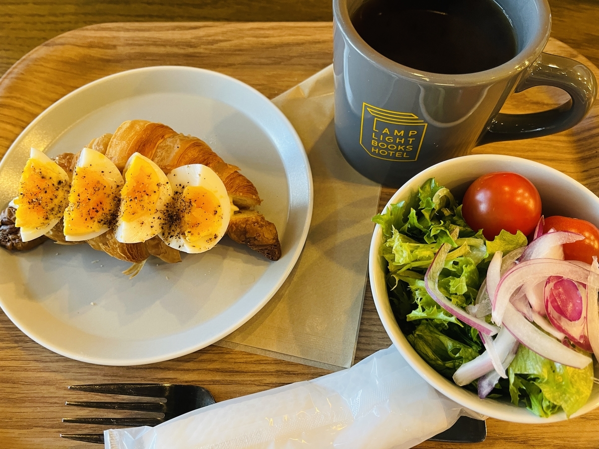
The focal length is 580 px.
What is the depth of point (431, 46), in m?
0.25
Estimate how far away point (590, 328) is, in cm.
20.7
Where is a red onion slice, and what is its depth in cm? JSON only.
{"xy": [532, 278], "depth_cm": 21.3}
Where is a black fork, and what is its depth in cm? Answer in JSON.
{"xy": [159, 391], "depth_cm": 25.8}
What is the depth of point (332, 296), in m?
0.28
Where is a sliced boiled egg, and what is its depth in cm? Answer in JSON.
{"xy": [40, 195], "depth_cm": 28.2}
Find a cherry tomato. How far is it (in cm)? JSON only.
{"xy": [502, 204], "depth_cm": 23.0}
